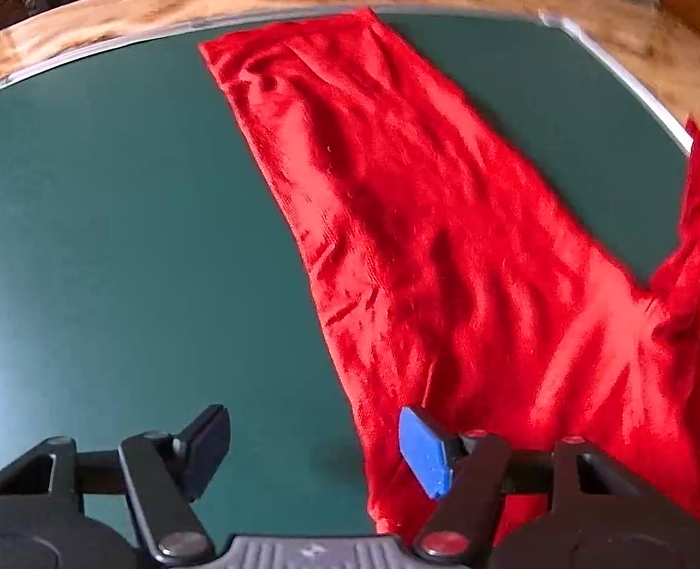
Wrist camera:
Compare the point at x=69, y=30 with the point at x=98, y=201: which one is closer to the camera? the point at x=98, y=201
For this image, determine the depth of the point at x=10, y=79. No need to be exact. approx. 33 centimeters
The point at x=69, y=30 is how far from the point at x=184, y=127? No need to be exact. approx. 36 centimeters
